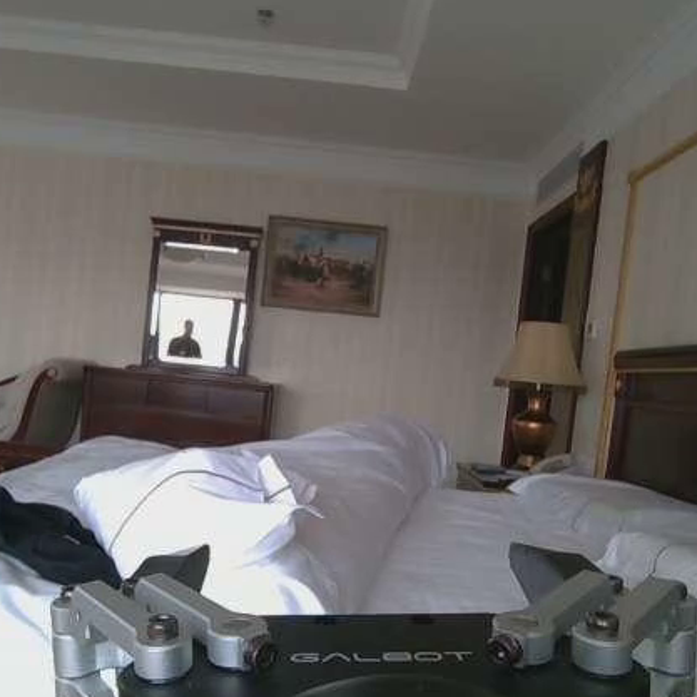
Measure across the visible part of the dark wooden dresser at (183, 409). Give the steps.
Actual size ≈ 114.7 cm
Edges: (83, 401), (271, 417)
Size in the image = √((271 − 83)² + (417 − 401)²) = 189 px
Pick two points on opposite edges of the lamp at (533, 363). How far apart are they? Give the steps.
Actual size ≈ 55.1 cm
Edges: (523, 323), (552, 435)
Size in the image = √((552 − 523)² + (435 − 323)²) = 116 px
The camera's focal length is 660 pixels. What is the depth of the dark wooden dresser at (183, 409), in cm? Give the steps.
Distance from the camera = focal length × actual size / size in the image = 660 × 114.7 / 189 = 400.5 cm
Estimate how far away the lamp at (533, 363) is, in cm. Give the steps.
Distance from the camera = focal length × actual size / size in the image = 660 × 55.1 / 116 = 313.5 cm
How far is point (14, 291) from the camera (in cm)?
443.4
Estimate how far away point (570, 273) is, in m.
3.495
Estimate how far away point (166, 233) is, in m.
4.363
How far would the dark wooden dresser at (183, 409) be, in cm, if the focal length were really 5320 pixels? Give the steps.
Distance from the camera = focal length × actual size / size in the image = 5320 × 114.7 / 189 = 3228.6 cm
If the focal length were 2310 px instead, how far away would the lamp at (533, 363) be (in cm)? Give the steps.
Distance from the camera = focal length × actual size / size in the image = 2310 × 55.1 / 116 = 1097.2 cm
